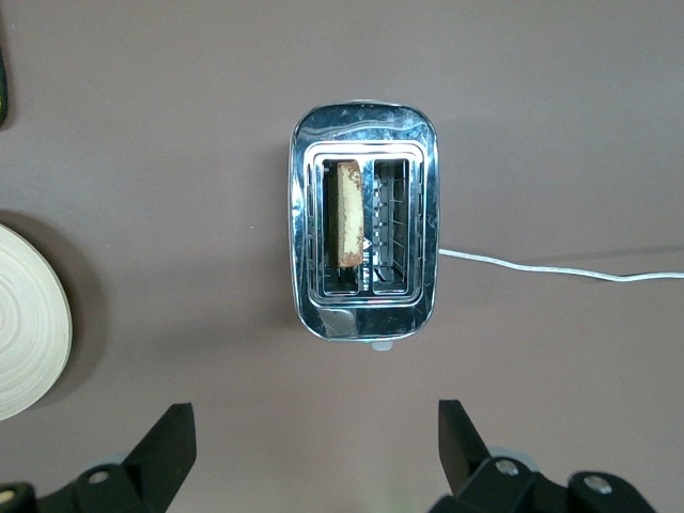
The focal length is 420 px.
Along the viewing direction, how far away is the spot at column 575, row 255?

approximately 24 in

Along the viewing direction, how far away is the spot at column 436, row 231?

approximately 17 in

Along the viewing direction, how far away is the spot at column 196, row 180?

approximately 23 in

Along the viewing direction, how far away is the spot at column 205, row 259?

approximately 24 in

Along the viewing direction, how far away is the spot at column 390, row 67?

approximately 23 in

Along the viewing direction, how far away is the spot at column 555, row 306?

approximately 25 in

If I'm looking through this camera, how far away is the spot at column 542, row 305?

approximately 25 in

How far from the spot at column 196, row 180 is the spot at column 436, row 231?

approximately 14 in

